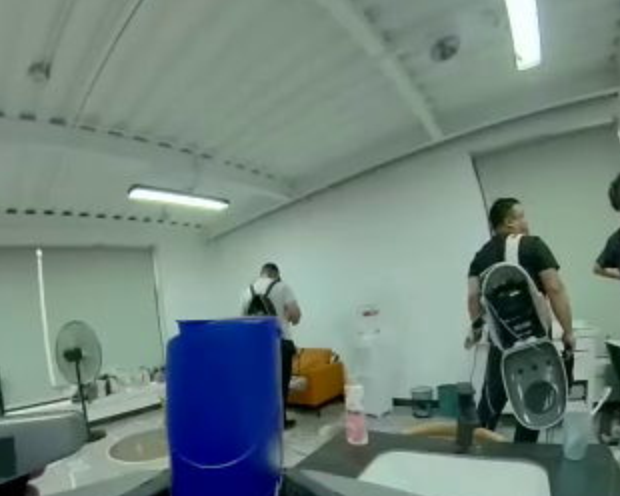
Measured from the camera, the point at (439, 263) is 307.5 centimetres away.
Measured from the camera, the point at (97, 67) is 152.5 centimetres away.
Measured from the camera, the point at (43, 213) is 290.5 centimetres away.
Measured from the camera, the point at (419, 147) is 312.1 centimetres away.
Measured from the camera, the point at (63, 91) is 156.1 centimetres away.
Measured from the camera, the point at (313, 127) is 287.2 centimetres away.
